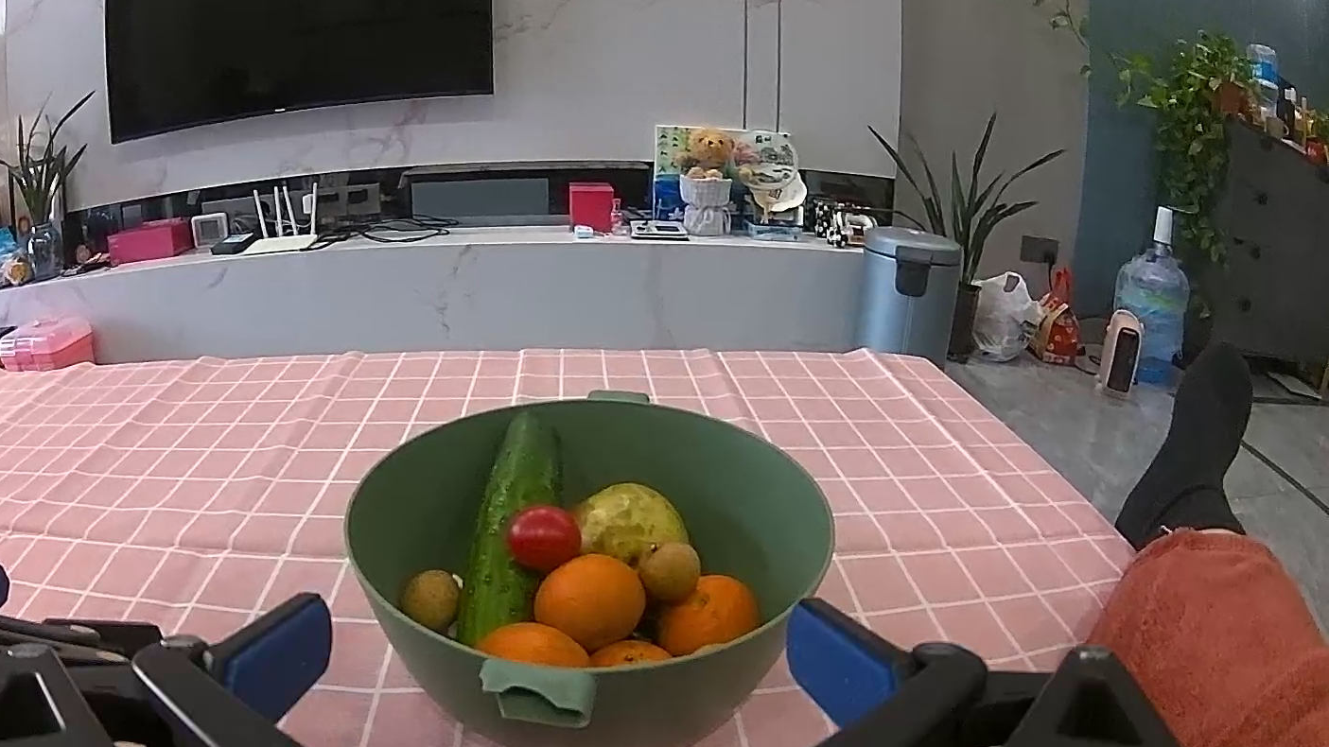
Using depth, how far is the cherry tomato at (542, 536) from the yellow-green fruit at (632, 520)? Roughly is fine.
roughly 44 millimetres

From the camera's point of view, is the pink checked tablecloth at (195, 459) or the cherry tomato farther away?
the pink checked tablecloth

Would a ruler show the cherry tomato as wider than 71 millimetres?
no

